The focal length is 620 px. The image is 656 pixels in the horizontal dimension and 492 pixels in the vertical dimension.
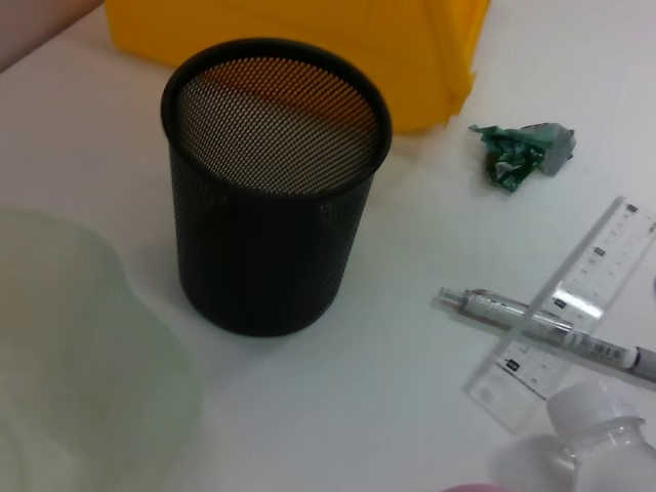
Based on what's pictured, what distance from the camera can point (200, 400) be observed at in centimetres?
26.9

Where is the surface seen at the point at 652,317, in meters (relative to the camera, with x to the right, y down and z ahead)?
(0.172, 0.036, 0.327)

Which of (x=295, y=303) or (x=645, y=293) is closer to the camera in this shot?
(x=295, y=303)

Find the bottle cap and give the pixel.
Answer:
(599, 414)

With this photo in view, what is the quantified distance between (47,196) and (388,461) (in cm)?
21.1

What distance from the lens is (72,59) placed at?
1.244 ft

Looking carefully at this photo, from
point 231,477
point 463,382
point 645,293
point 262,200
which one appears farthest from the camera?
point 645,293

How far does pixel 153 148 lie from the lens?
1.142 feet

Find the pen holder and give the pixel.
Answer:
(276, 194)

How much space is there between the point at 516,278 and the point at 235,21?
0.665 feet

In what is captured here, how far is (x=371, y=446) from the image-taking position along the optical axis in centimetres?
26.8

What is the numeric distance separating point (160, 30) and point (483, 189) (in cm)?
20.7

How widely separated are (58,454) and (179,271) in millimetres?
90

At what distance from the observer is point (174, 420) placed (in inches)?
10.31

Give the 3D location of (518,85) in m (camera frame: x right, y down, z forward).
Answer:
(0.132, -0.110, 0.423)

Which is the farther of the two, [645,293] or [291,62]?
[645,293]

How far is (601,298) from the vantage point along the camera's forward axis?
1.082 ft

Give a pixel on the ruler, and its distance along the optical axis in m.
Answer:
(568, 308), 0.323 m

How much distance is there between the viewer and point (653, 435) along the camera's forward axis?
0.949 feet

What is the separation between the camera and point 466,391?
289mm
